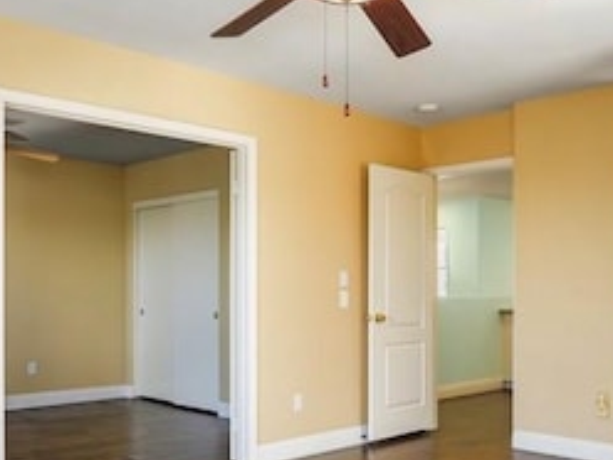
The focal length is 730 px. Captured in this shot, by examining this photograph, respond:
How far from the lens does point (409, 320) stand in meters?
5.79

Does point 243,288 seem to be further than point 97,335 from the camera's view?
No

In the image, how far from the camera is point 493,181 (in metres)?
8.02

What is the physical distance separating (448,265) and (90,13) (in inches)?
219

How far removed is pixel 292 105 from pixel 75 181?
3.35 m

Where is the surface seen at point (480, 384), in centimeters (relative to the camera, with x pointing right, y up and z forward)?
(202, -180, 827)

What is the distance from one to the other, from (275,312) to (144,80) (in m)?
1.71

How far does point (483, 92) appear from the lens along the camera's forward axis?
5107mm

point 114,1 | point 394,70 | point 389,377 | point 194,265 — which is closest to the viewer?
point 114,1

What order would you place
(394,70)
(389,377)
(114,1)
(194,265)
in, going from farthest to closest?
(194,265) → (389,377) → (394,70) → (114,1)

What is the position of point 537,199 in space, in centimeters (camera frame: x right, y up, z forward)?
(166, 21, 524)

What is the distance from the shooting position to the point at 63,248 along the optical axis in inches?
296

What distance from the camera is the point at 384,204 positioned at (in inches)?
223

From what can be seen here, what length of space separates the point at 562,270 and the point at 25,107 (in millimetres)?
3574

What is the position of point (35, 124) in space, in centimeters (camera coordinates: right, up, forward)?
(-220, 83, 614)

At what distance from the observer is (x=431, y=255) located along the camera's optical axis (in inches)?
237

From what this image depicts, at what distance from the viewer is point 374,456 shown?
5.02 meters

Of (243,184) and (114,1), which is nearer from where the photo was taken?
(114,1)

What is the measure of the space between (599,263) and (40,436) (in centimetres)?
439

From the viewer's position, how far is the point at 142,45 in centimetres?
422

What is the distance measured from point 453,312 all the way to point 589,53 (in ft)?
14.3

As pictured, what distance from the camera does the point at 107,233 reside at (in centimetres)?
788

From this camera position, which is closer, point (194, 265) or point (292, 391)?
point (292, 391)
